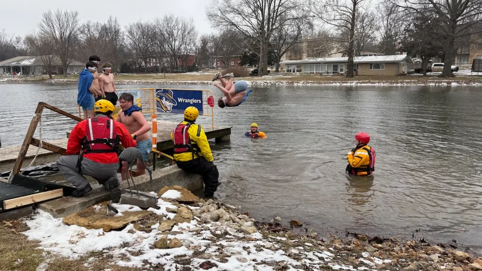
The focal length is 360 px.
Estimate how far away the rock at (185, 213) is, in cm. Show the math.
Opposite edges: (177, 209), (193, 217)
Actual size ≈ 27.7 cm
Size in the image = √((193 - 177)² + (217 - 209)²) = 18 px
Depth = focal length · actual size / size in the image = 360 · 27.7 / 18 = 554.0 cm
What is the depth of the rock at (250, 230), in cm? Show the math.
Opposite edges: (240, 230), (257, 229)
Actual size ≈ 24.9 cm
Size in the image = √((257 - 240)² + (230 - 229)²) = 17 px
Depth = focal length · actual size / size in the image = 360 · 24.9 / 17 = 527.3 cm
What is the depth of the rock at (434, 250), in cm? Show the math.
Opposite edges: (426, 248), (444, 250)
Actual size ≈ 28.4 cm
Size in the image = √((444 - 426)² + (250 - 248)²) = 18 px
Depth = focal length · actual size / size in the image = 360 · 28.4 / 18 = 568.0 cm
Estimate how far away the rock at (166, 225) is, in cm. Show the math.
Opposite edges: (158, 227), (175, 223)
Actual size ≈ 25.2 cm
Size in the image = √((175 - 158)² + (227 - 223)²) = 17 px
Depth = focal length · actual size / size in the image = 360 · 25.2 / 17 = 533.6 cm
